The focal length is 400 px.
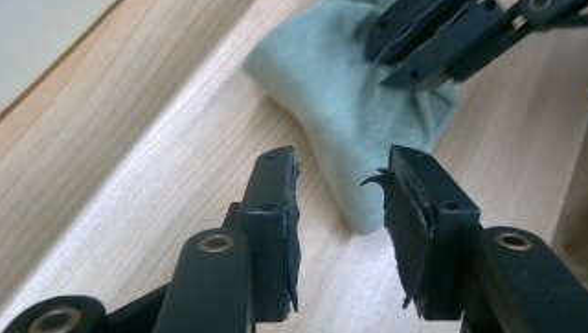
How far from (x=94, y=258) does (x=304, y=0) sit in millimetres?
144

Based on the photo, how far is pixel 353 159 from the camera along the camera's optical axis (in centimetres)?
13.5

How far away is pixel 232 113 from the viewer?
16.7 cm

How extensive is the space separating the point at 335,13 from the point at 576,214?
181mm

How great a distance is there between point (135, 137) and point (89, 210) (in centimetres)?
3.2

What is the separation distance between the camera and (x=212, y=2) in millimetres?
184

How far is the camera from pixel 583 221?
0.209 m

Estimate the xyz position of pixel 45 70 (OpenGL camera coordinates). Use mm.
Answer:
(-93, 35, -153)

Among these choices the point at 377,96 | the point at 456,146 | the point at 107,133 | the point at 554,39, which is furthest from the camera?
the point at 554,39

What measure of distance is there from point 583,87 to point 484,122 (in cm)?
7.4

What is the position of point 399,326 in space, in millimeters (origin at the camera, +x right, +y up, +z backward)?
(41, -62, -150)

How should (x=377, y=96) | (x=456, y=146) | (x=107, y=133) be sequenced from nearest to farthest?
(x=377, y=96) → (x=107, y=133) → (x=456, y=146)

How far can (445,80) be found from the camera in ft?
0.399

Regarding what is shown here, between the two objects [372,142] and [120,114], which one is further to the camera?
[120,114]

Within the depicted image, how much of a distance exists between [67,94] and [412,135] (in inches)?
5.16

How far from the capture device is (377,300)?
0.498 ft

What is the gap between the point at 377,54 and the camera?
0.124 meters

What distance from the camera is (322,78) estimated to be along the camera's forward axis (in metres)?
0.129

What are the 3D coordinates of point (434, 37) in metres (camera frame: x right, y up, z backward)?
(0.041, 0.037, -0.115)

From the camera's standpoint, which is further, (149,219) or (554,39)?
(554,39)

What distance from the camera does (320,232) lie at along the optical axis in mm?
157

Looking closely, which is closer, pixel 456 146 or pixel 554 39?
pixel 456 146
